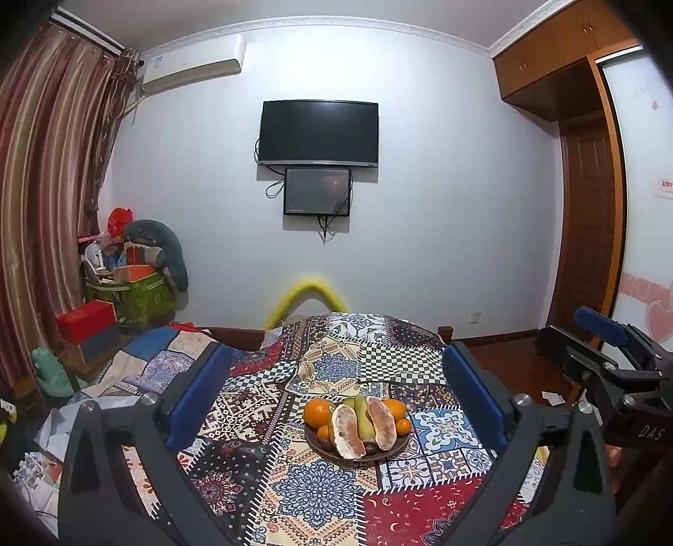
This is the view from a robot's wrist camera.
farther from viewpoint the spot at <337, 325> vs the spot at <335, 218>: The spot at <335, 218>
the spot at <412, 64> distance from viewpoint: 4.5 ft
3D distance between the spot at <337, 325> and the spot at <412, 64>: 6.0 ft
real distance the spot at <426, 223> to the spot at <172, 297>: 5.9 ft
